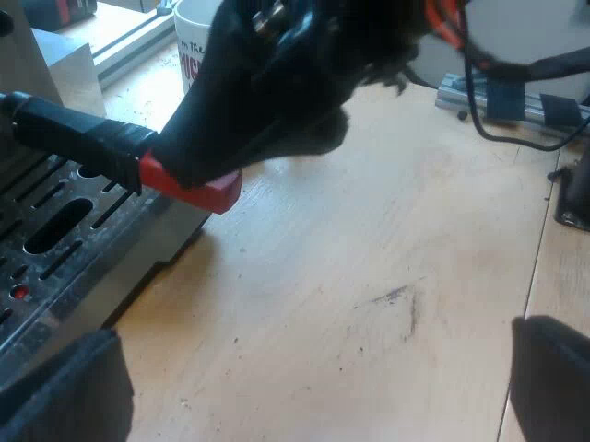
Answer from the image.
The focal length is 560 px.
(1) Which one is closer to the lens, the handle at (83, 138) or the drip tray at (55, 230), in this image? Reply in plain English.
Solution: The closer one is the handle.
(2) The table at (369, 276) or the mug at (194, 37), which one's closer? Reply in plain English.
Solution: The table sits closer.
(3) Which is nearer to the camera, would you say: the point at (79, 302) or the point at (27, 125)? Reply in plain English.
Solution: Looks like the point at (27, 125).
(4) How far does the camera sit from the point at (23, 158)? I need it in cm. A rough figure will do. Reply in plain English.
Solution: It's 41 centimetres away.
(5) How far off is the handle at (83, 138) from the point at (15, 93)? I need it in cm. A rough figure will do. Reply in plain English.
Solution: They're about 5 centimetres apart.
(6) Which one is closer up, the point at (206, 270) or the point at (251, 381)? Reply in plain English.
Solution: the point at (251, 381)
